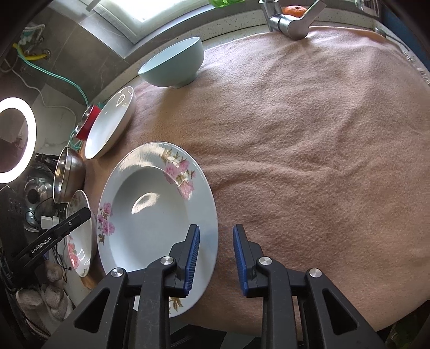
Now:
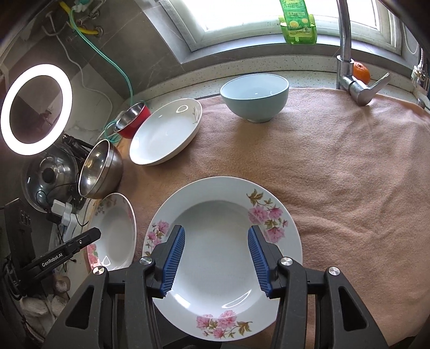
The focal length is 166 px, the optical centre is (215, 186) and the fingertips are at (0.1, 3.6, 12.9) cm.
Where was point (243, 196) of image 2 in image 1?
[157, 158]
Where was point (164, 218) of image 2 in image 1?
[107, 199]
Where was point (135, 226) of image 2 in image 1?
[91, 214]
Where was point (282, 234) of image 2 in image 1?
[191, 187]
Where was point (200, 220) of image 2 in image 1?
[133, 193]
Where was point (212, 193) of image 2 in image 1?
[135, 164]
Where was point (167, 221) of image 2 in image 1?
[109, 202]
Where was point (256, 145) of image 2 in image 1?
[176, 107]
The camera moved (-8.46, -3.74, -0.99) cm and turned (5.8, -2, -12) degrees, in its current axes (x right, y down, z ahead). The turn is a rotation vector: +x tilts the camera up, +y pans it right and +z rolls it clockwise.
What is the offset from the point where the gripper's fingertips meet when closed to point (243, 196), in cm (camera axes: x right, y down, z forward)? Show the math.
Match in image 1: (157, 158)
Lens distortion: small
Without the rotation = (157, 158) rotated by (-5.8, 2, 12) degrees = (169, 165)
Parallax in x = 169 - 243 = -74 px
Pixels from centre = 169 - 215 = -46 px
Depth = (focal length * move right - pixels from centre * move ahead) / parallax = (166 * (-8.46) - (-46) * (-0.99)) / (-74) = (-1404.36 - 45.54) / (-74) = -1449.9 / (-74) = 19.6 cm
Right of the camera = (x - centre x) * depth / focal length = (243 - 215) * 19.6 / 166 = 3.3 cm
Down from the camera = (y - centre y) * depth / focal length = (196 - 186) * 19.6 / 166 = 1.2 cm
From the fingertips = (right, down, depth) - fingertips = (3.3, 1.2, 19.6) - (0.1, 3.6, 12.9) = (3.2, -2.4, 6.7) cm
Between the fingers? no
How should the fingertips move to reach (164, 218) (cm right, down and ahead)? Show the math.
Match in image 1: (107, 199)
Lens distortion: too large to triangulate
Estimated depth ~ 22.1 cm
Right of the camera ~ -7.1 cm
Down from the camera ~ 4.4 cm
From the fingertips = (right, down, depth) - fingertips = (-7.1, 4.4, 22.1) - (0.1, 3.6, 12.9) = (-7.2, 0.8, 9.2) cm
Between the fingers? no
